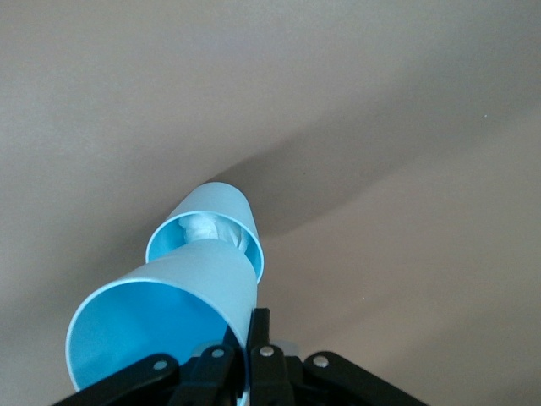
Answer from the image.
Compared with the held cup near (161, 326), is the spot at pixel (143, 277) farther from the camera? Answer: No.
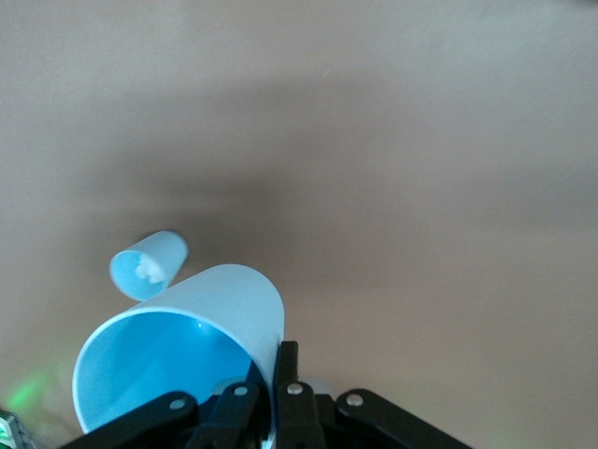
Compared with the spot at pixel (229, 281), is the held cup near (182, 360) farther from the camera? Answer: Yes.
